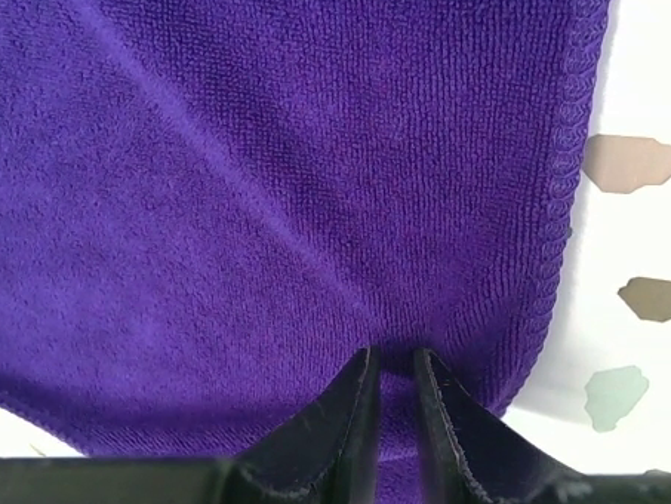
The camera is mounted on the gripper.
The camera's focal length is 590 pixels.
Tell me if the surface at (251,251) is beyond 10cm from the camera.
yep
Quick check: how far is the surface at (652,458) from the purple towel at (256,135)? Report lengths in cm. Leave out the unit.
12.3
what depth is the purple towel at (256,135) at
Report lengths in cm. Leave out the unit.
13.8
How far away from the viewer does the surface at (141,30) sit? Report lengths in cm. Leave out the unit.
13.6
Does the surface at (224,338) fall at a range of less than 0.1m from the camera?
nope
